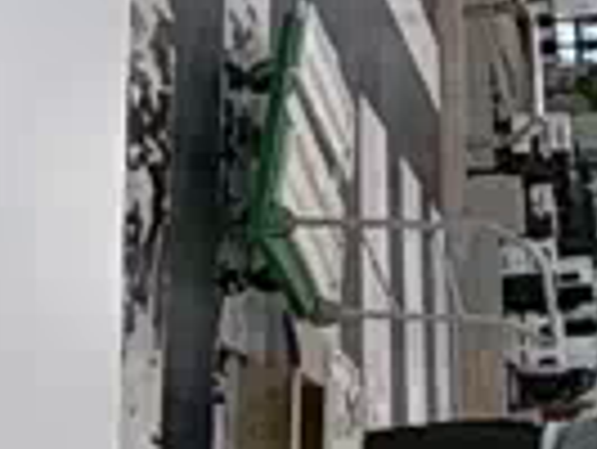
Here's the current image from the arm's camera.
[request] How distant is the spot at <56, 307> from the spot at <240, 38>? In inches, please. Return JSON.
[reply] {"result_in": 105.1}
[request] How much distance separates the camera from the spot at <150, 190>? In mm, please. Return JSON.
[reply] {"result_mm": 2457}
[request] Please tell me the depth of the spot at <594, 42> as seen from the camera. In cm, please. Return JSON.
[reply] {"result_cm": 1129.9}
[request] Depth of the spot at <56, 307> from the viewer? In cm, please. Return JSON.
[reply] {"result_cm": 58.9}
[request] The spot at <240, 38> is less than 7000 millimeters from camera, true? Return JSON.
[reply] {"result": true}
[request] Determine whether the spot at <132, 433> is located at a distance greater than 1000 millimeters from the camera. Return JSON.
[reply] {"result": true}
